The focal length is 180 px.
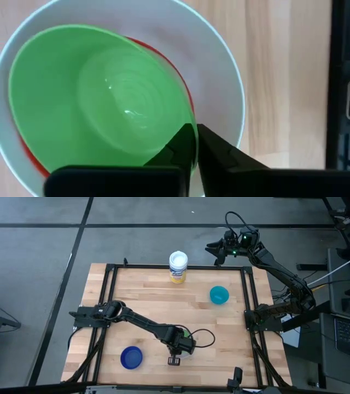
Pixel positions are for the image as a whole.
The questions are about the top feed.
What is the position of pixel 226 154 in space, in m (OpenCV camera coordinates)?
(0.019, 0.020, 0.068)

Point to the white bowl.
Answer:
[230,93]

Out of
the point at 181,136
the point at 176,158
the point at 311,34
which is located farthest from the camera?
the point at 311,34

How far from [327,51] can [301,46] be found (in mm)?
31

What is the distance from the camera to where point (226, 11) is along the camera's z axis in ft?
0.56

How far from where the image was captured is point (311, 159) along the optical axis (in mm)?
205

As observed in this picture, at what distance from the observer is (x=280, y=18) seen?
0.18 m

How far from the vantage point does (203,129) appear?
0.313ft

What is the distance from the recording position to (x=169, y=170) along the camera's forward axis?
0.04 m

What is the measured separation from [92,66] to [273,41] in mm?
175

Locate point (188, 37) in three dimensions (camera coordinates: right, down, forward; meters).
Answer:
(0.011, -0.058, 0.164)

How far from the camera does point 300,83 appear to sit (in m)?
0.19

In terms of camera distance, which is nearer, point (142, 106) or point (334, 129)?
point (142, 106)

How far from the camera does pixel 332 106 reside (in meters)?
0.20

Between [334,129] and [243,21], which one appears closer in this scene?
[243,21]

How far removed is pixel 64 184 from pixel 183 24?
15.3cm

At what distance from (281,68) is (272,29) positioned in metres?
0.04

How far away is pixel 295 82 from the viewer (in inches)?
7.45
